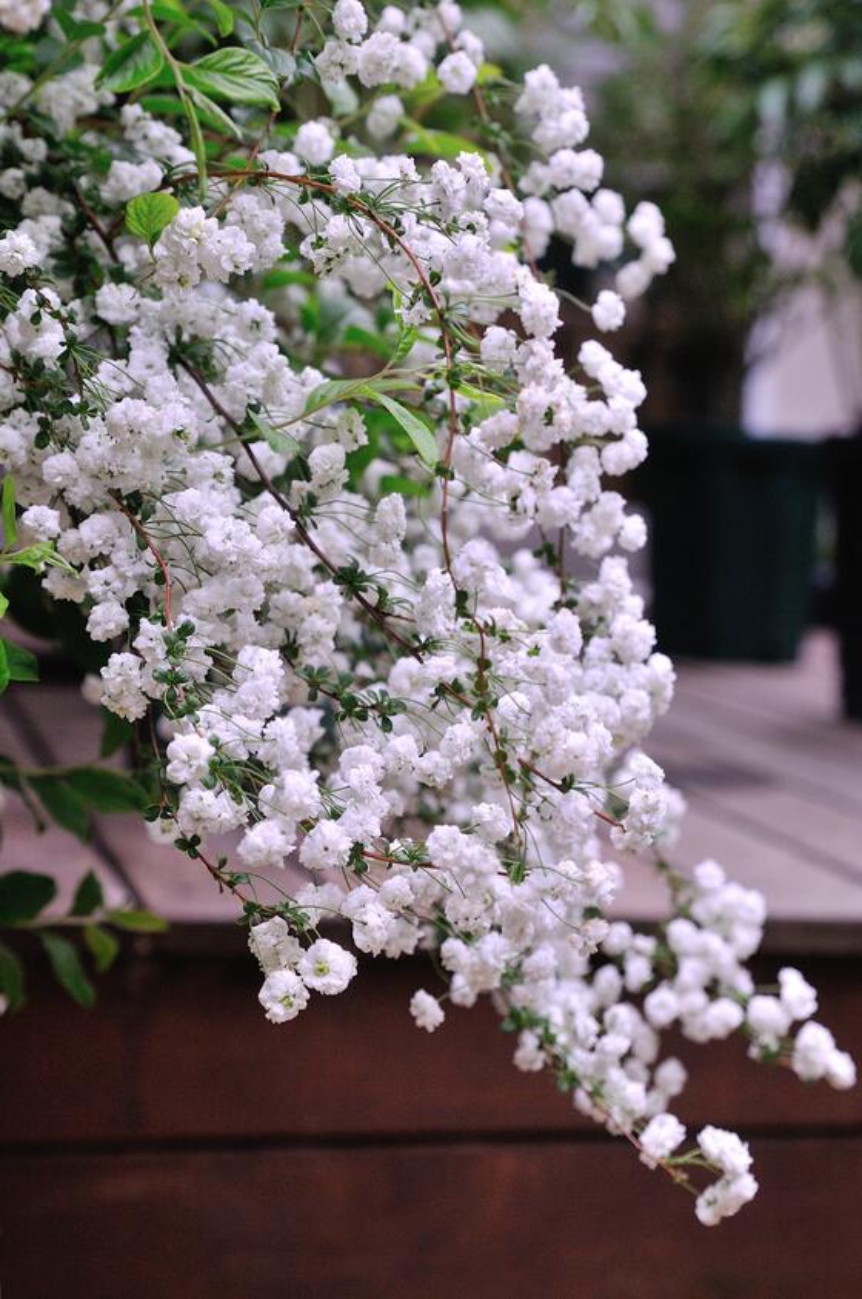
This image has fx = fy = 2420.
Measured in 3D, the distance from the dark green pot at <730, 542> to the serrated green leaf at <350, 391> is 1.85 meters.
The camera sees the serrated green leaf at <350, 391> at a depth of 0.91 meters.
